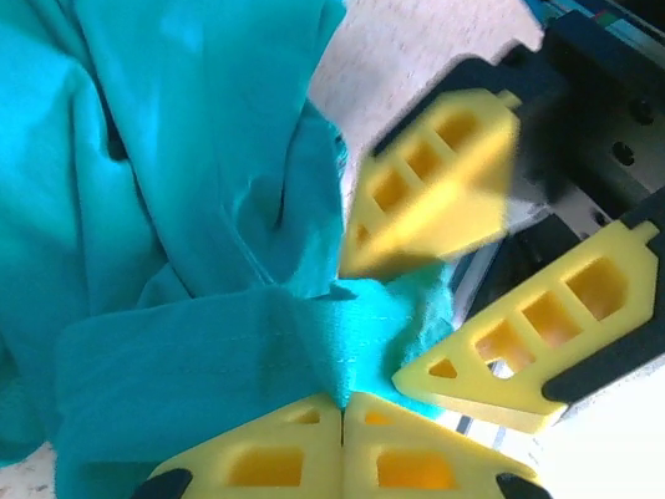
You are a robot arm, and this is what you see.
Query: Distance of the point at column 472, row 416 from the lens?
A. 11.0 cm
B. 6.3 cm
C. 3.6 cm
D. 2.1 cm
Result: A
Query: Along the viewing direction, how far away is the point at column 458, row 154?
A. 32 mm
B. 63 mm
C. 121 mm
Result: C
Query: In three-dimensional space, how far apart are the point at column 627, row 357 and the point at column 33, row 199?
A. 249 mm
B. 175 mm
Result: B
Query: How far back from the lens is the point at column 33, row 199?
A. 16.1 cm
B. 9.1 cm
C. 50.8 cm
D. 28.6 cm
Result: A
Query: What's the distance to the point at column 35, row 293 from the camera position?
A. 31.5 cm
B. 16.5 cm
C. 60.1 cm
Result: B
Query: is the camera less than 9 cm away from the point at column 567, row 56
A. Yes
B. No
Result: B
